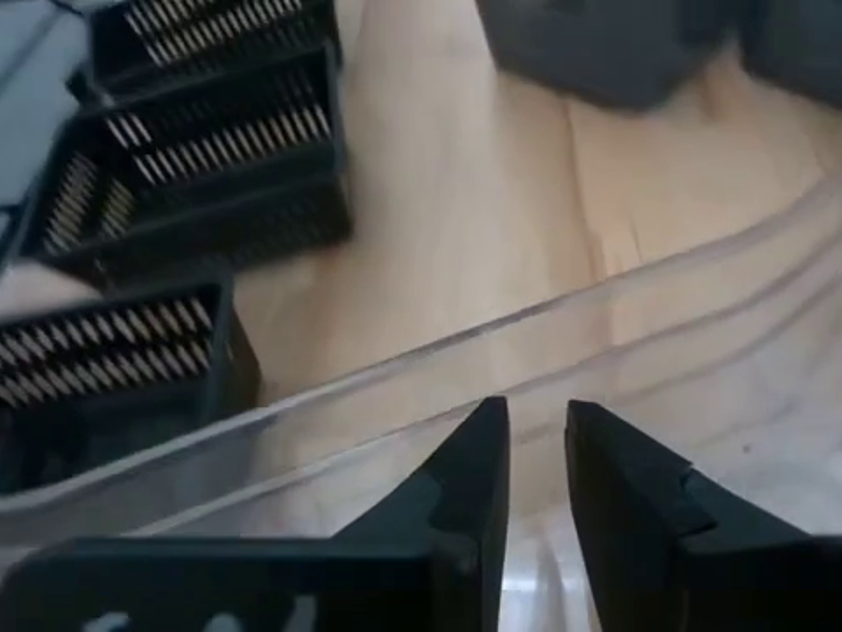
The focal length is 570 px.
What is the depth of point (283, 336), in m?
0.265
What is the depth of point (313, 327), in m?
0.266
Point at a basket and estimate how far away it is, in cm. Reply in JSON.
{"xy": [78, 385], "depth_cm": 26.4}
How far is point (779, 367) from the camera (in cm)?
22.0
